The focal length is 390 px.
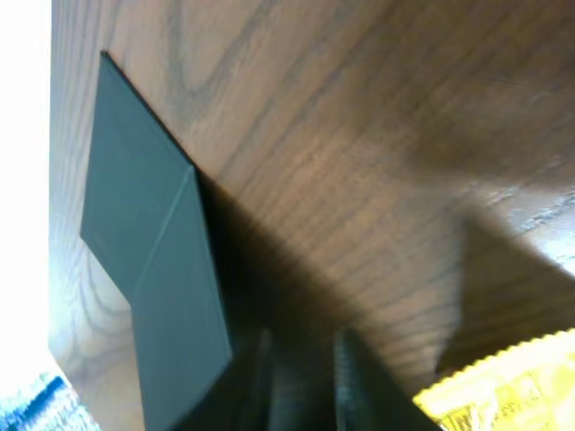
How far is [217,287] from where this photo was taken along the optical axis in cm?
15.9

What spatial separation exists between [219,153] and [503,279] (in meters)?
0.12

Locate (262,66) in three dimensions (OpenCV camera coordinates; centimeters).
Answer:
(-0.8, -5.1, 13.2)

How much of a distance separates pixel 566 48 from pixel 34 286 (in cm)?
69.0

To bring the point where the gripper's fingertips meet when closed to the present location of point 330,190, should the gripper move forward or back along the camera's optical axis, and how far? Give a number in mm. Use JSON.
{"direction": "forward", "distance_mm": 41}

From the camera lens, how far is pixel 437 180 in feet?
0.35

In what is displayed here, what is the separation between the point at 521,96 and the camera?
3.38 inches

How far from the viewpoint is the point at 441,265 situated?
0.12 meters

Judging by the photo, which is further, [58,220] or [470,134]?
[58,220]

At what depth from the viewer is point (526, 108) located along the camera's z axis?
8.6cm

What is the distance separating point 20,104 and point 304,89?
0.25 meters

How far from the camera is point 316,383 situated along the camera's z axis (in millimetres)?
194

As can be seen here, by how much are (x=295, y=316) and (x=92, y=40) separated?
17.0 centimetres

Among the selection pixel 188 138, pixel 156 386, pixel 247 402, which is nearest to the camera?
pixel 247 402

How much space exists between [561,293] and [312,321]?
0.10 meters

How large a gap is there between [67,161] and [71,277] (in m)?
0.20

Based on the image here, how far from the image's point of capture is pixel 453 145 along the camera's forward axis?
0.330 feet

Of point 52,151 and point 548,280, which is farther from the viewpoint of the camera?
point 52,151

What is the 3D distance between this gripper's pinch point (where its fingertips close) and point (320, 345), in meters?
0.09

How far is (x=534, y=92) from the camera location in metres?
0.08

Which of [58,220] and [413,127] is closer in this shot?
[413,127]

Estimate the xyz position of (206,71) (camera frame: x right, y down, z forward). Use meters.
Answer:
(-0.031, -0.056, 0.151)

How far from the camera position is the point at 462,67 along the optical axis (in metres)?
0.09

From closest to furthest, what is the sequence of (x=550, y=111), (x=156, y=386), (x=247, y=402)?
(x=247, y=402) → (x=550, y=111) → (x=156, y=386)

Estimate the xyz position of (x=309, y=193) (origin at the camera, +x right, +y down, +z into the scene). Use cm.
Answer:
(0.8, -0.8, 14.2)

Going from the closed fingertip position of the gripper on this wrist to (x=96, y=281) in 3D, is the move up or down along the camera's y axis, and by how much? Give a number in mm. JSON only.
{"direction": "down", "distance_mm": 29}

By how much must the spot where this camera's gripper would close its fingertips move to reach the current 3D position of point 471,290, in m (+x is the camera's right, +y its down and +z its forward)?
(0.053, -0.012, 0.020)
